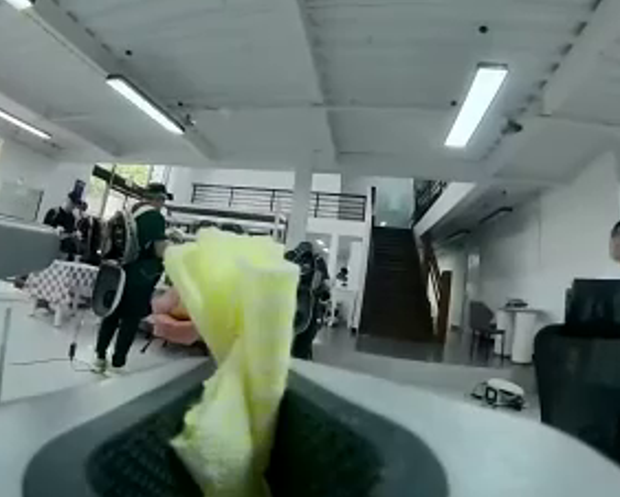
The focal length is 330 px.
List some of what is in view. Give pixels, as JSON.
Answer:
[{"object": "yellow cloth", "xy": [234, 363]}]

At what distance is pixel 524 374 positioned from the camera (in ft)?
12.927

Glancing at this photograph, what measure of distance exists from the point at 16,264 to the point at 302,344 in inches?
132.09

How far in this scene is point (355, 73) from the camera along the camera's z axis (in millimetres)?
2614

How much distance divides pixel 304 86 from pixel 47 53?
262.0 centimetres

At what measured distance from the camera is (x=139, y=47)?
7.631ft

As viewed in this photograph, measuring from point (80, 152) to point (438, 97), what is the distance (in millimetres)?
5348

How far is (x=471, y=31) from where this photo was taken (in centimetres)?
195.5

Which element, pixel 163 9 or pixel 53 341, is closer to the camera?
pixel 163 9

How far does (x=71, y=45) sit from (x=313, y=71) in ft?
6.774

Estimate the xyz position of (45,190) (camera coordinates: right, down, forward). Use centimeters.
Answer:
(-475.1, -92.6, 473.0)

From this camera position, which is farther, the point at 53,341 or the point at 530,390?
the point at 530,390

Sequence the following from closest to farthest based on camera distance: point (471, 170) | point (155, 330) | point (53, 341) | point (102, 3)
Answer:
point (102, 3), point (53, 341), point (155, 330), point (471, 170)

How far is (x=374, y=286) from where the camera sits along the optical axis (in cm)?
676.8

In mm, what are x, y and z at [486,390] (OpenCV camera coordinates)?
(1986, 1597, 3542)

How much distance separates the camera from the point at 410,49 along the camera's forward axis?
2230 millimetres

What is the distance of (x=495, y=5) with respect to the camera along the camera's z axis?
1680 mm

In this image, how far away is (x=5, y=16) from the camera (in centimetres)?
164.1
